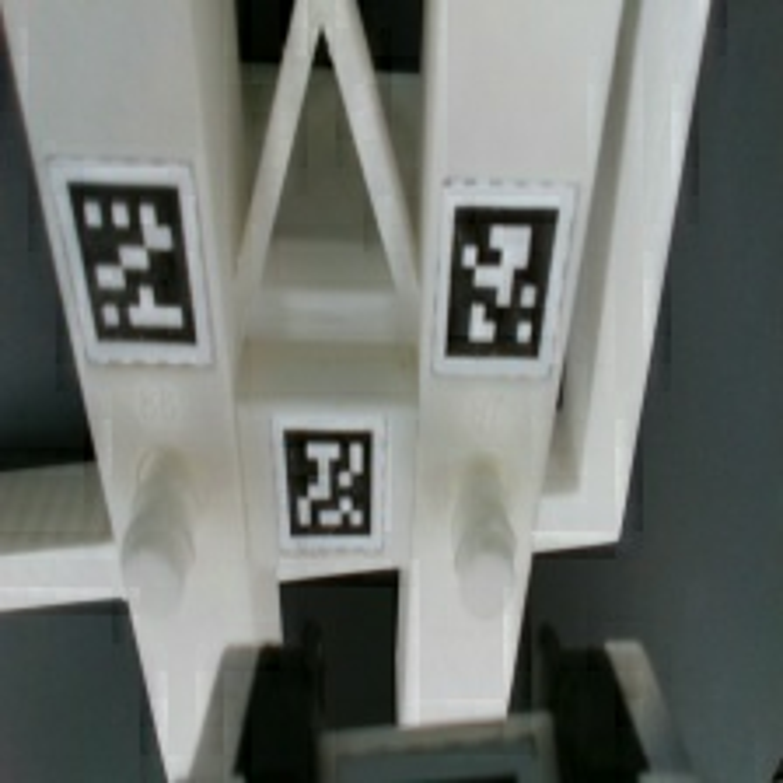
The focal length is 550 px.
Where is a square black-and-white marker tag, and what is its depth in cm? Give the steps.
Position in the image: (131, 232)
Edges: (69, 268), (198, 254)
Apparent span = sqrt((198 - 69)^2 + (268 - 254)^2) = 130 px
Actual span: about 2.5 cm
Depth = focal length * actual span / apparent span = 550 * 2.5 / 130 = 10.6 cm
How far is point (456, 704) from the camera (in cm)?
16.2
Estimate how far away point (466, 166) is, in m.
0.102
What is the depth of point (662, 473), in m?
0.274
